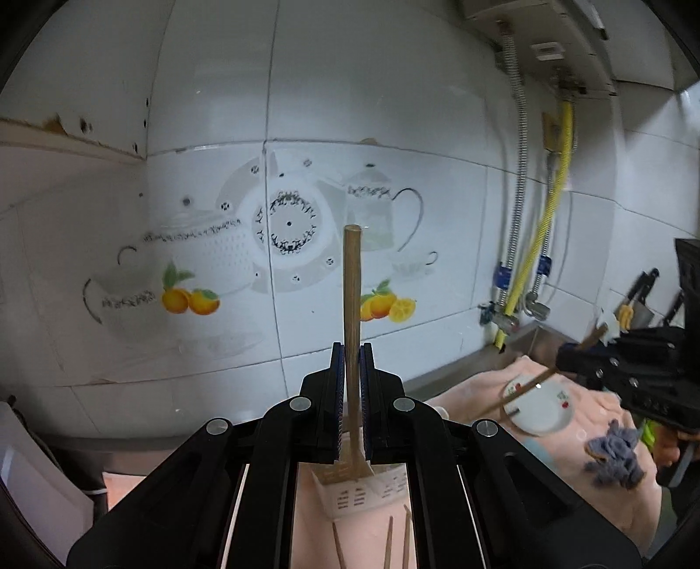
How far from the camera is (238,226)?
246 mm

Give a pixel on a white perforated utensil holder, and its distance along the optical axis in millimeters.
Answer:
[350, 490], 243 millimeters

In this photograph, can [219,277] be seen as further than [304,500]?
No

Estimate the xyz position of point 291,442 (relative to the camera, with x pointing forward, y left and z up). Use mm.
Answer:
(64, 17, -44)

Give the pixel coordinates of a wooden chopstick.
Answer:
(352, 289)

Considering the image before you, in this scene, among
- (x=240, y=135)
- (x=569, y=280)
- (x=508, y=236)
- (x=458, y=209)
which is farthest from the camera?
(x=569, y=280)

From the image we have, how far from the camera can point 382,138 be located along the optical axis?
0.28 m

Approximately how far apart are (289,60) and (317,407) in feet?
0.99

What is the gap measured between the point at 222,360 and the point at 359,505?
0.27 metres

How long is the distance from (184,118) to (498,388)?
2.301ft

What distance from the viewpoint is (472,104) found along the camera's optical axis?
313 millimetres

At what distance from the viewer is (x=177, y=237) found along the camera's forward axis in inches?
8.71

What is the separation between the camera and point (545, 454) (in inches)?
13.22

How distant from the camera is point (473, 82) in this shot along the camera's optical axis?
0.988 feet

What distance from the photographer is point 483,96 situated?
317 millimetres

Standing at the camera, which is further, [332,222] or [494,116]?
[494,116]

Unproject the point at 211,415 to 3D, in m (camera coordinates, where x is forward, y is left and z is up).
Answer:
(0.299, 0.192, -0.179)

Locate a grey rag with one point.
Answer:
(617, 455)

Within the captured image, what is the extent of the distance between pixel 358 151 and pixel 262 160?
0.344ft

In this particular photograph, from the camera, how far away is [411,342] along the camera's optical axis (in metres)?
0.41
